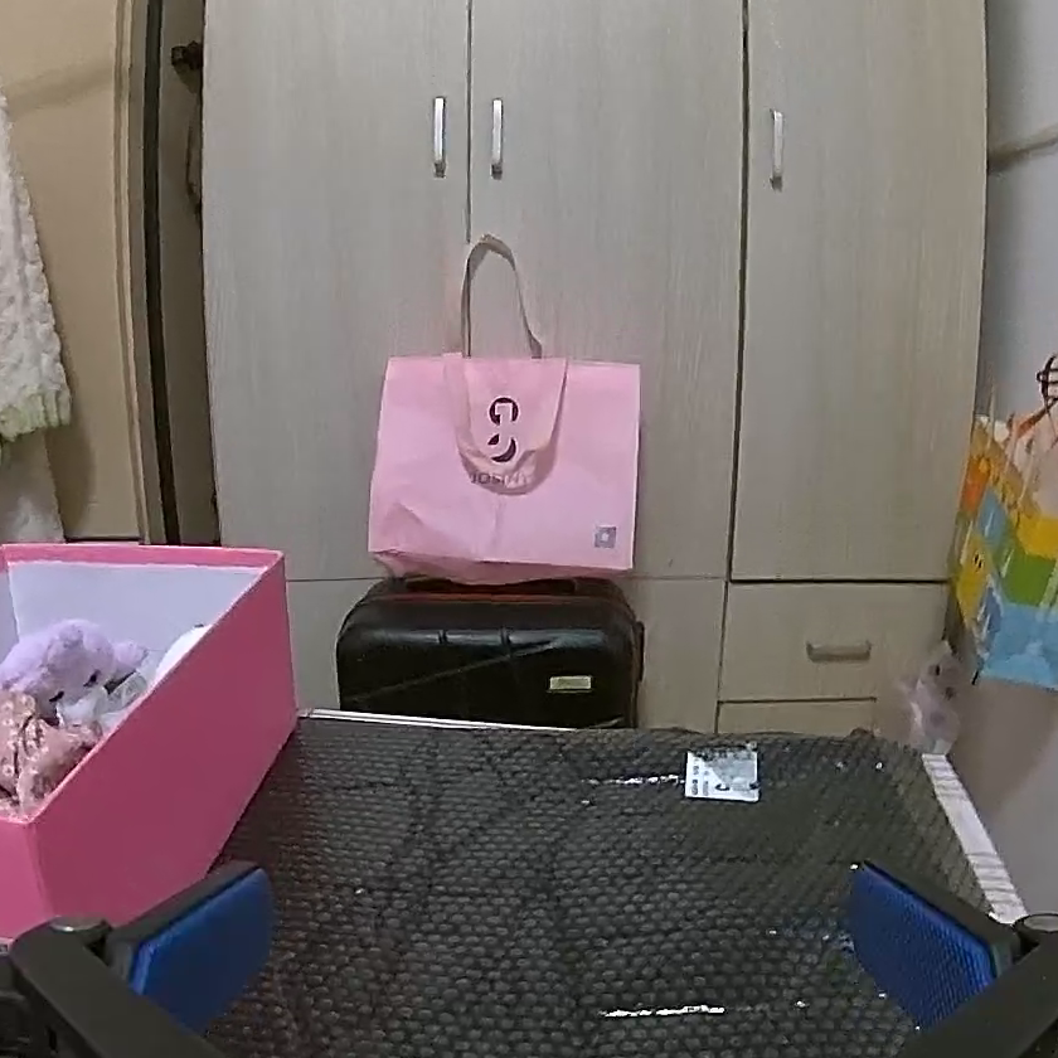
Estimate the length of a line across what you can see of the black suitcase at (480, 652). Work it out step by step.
Actual size ≈ 35.6 cm
Edge pixels: (336, 652), (641, 654)
Size in the image = sqrt((641 - 336)^2 + (654 - 652)^2) = 305 px
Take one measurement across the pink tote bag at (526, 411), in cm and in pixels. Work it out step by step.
Actual size ≈ 31.2 cm
Edge pixels: (382, 403), (638, 418)
Size in the image = sqrt((638 - 382)^2 + (418 - 403)^2) = 256 px
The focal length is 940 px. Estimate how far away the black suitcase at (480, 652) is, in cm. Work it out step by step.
Depth = focal length * actual size / size in the image = 940 * 35.6 / 305 = 109.7 cm
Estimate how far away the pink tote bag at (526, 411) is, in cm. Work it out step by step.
Depth = focal length * actual size / size in the image = 940 * 31.2 / 256 = 114.6 cm
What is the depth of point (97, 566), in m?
0.53
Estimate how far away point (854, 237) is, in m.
1.11
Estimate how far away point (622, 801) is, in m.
0.49
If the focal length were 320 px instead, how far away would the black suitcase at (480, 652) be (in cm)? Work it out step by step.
Depth = focal length * actual size / size in the image = 320 * 35.6 / 305 = 37.4 cm
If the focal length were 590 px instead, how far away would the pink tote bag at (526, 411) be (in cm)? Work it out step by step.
Depth = focal length * actual size / size in the image = 590 * 31.2 / 256 = 71.9 cm
